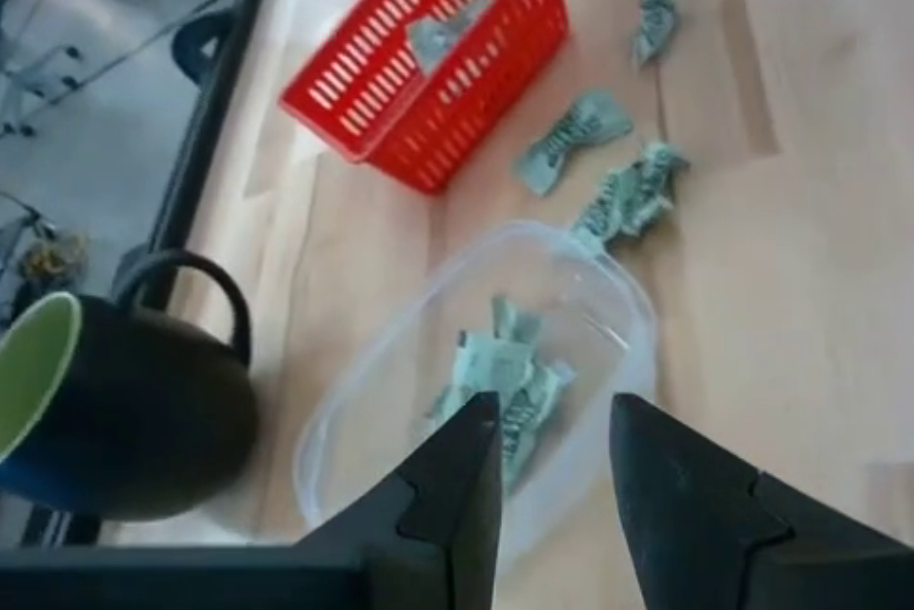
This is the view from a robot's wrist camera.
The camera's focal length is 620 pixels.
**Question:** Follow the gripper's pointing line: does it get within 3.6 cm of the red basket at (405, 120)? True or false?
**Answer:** false

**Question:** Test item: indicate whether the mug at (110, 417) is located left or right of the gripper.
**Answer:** left

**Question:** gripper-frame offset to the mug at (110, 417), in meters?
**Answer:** left 0.176, down 0.074, forward 0.130

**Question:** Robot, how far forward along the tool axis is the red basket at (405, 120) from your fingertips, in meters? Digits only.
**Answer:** 0.216

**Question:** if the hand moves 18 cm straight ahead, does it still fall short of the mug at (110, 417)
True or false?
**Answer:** false

